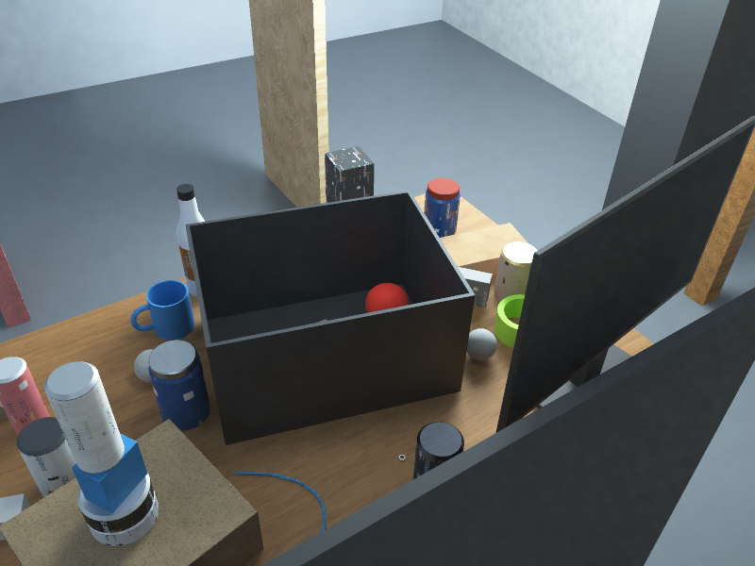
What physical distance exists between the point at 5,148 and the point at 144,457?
8.829ft

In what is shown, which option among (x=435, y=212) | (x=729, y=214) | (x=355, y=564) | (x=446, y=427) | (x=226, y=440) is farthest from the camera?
(x=729, y=214)

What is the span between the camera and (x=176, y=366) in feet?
3.405

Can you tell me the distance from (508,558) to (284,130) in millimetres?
1999

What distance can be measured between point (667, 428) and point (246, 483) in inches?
25.60

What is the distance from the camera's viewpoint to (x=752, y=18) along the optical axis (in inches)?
83.97

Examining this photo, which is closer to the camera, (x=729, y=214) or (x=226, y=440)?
(x=226, y=440)

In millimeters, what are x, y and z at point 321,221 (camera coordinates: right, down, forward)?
(-100, -110, 1243)

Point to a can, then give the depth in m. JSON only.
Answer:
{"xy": [85, 416], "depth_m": 0.722}

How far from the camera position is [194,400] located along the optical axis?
3.542 feet

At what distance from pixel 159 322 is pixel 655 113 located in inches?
72.87

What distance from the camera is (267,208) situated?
2.812 metres

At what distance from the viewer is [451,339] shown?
3.601ft

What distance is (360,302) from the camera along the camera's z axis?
1356mm

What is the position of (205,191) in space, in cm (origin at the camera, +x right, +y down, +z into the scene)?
(-71.7, -37.9, 289.7)

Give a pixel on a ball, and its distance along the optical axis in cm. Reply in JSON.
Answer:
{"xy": [481, 344], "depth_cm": 121.0}

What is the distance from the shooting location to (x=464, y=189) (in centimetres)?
295.6

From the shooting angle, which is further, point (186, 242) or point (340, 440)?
point (186, 242)

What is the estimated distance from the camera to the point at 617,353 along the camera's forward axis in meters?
1.255
